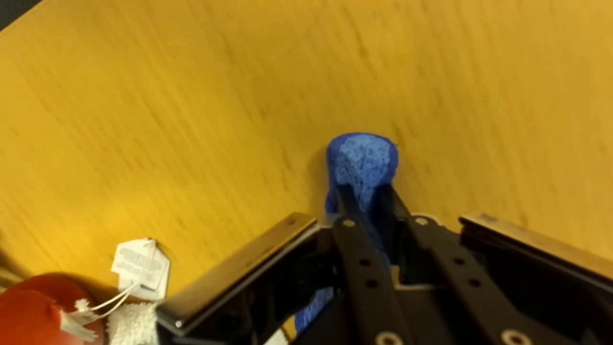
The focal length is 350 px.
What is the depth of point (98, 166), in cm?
20.6
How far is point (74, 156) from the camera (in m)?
0.205
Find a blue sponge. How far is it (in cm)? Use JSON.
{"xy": [360, 152], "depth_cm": 16.3}
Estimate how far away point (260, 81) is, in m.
0.178
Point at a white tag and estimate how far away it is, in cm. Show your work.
Pixel: (132, 252)
Opposite edges: (116, 249), (167, 271)
Apparent span = √((167 - 116)² + (271 - 249)²) = 56 px
Real span ≈ 3.5 cm
Depth = focal length × real span / apparent span = 350 × 3.5 / 56 = 21.9 cm
